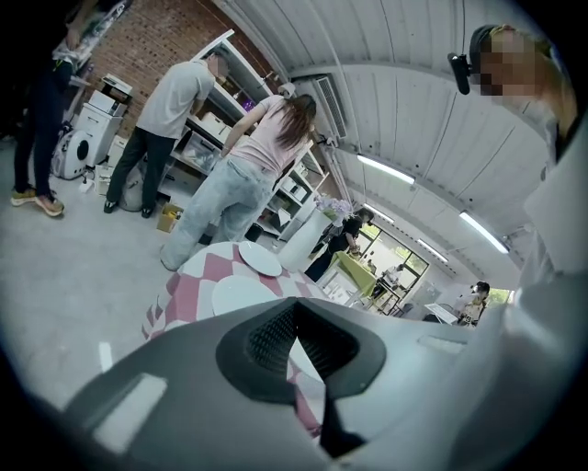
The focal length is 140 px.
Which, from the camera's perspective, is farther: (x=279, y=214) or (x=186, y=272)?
(x=279, y=214)

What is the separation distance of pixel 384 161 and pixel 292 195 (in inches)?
80.86

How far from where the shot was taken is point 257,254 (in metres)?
0.42

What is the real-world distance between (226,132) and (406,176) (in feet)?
9.07

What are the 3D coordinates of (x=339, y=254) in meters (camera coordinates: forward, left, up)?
(1.793, -0.584, -0.281)

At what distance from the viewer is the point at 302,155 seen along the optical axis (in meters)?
2.20

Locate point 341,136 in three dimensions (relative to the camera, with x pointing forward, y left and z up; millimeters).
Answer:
(2369, -908, 1926)

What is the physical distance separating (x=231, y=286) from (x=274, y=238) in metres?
2.90

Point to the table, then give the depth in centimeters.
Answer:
[204,276], 21.7 centimeters

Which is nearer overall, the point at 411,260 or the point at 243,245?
the point at 243,245

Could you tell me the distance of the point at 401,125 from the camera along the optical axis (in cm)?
147.1

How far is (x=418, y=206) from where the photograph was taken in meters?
2.86

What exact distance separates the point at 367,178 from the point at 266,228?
123.97 inches

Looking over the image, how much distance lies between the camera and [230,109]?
1332 millimetres

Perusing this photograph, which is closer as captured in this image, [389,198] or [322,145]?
[322,145]

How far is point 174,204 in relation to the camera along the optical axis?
1194 millimetres

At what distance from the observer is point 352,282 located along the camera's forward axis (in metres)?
1.64

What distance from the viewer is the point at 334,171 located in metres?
3.84
